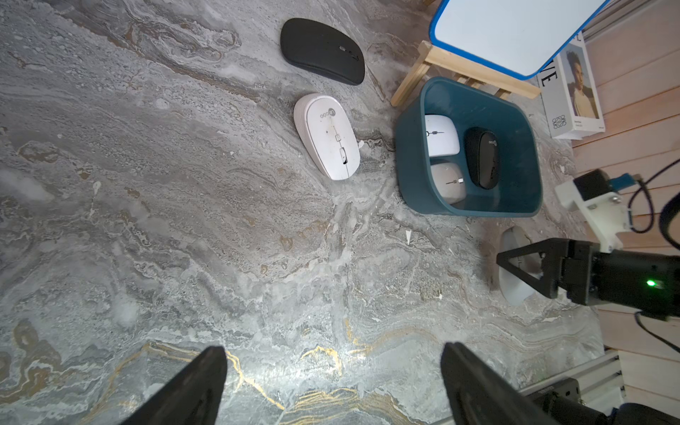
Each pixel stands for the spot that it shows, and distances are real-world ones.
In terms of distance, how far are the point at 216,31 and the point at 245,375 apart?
1.056 ft

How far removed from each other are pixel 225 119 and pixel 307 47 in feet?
0.413

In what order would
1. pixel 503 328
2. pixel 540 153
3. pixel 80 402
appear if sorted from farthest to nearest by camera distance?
pixel 540 153, pixel 503 328, pixel 80 402

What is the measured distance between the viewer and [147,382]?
0.615 feet

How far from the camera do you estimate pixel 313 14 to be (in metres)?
0.305

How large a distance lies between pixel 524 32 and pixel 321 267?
35.1 centimetres

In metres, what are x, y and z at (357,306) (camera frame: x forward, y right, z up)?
(0.272, 0.027, -0.097)

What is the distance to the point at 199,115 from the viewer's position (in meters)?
0.231

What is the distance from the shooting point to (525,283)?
12.70 inches

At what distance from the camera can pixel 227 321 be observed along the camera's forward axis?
0.216 metres

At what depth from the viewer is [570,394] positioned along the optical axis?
0.400m

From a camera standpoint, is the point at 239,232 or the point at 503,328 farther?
the point at 503,328

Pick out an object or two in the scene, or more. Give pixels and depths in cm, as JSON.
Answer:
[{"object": "cream mouse", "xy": [449, 181], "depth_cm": 32.8}, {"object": "black mouse", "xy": [482, 158], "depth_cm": 37.2}, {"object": "table", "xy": [184, 220], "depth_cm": 21.4}, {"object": "white mouse", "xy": [441, 136], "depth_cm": 33.1}]

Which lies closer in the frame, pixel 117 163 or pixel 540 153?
pixel 117 163

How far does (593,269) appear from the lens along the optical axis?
26.0cm

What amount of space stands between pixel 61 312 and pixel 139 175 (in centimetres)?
10.8

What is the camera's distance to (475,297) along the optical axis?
0.353m

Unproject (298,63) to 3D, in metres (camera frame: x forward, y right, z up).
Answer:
(0.276, -0.042, 0.165)
